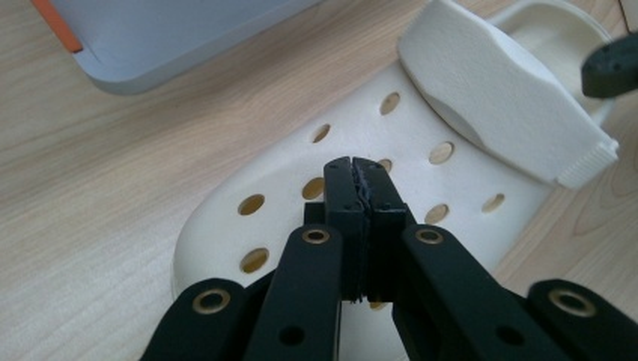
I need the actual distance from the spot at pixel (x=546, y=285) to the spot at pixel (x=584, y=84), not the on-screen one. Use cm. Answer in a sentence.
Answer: The vector from the spot at pixel (x=546, y=285) to the spot at pixel (x=584, y=84) has a length of 14.2 cm.
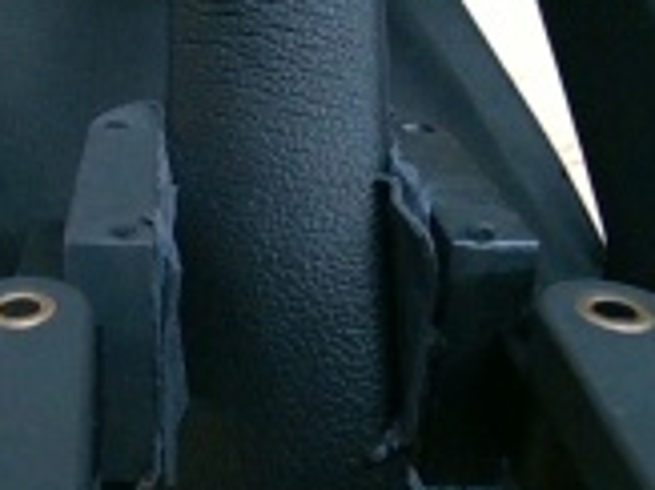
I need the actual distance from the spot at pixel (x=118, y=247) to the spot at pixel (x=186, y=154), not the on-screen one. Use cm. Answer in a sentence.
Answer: The vector from the spot at pixel (x=118, y=247) to the spot at pixel (x=186, y=154) has a length of 2.0 cm.
